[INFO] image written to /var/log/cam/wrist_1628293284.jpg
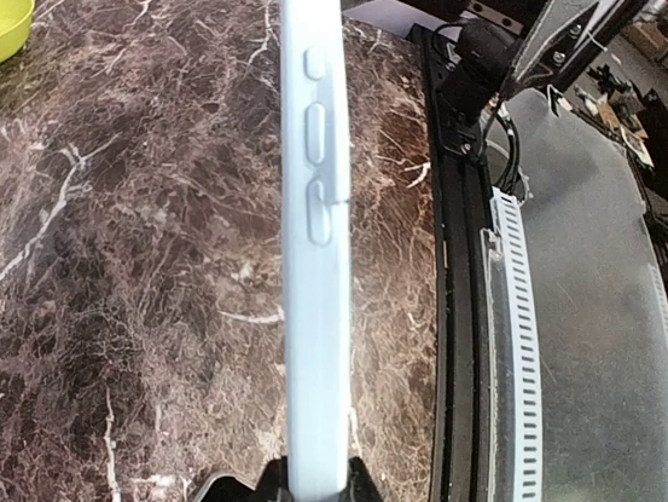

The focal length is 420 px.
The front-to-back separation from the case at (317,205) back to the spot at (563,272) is 0.38 m.
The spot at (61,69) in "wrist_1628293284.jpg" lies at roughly 0.33 m from the camera.
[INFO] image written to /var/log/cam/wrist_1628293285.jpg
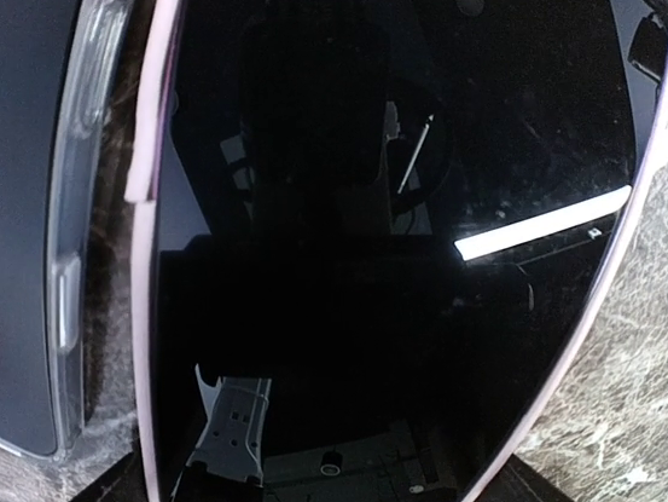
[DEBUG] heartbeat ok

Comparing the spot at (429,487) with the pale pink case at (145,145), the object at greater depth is the spot at (429,487).
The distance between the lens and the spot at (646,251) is 0.07 m.
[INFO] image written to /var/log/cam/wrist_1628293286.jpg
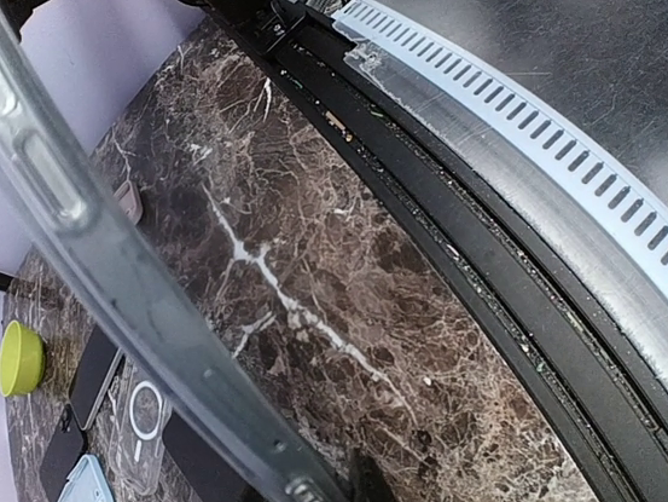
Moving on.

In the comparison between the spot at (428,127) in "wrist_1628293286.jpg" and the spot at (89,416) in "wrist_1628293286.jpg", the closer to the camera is the spot at (428,127) in "wrist_1628293286.jpg".
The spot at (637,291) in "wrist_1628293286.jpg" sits 0.18 m from the camera.
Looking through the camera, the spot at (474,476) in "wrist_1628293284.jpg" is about 0.30 m away.
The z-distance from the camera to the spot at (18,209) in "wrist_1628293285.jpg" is 0.05 m.
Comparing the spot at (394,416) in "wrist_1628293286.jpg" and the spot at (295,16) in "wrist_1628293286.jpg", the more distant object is the spot at (295,16) in "wrist_1628293286.jpg".
